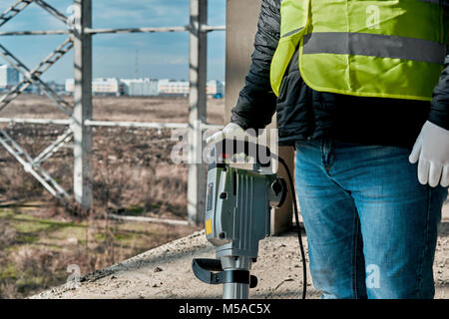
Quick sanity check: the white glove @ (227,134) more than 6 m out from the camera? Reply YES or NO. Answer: NO
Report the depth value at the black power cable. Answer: Depth: 2.37 m.
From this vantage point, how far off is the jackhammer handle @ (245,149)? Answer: 2.25 m from the camera.
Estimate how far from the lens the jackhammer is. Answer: 2.14 m or so.
